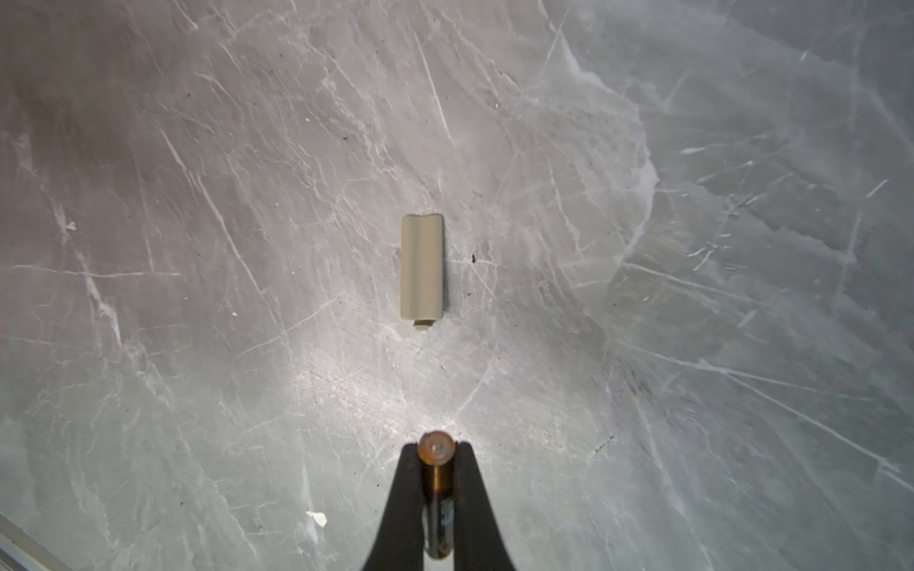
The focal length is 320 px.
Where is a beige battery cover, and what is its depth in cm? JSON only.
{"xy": [423, 229], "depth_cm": 18.2}
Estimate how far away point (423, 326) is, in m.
0.178
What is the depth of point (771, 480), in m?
0.161
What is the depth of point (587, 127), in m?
0.175
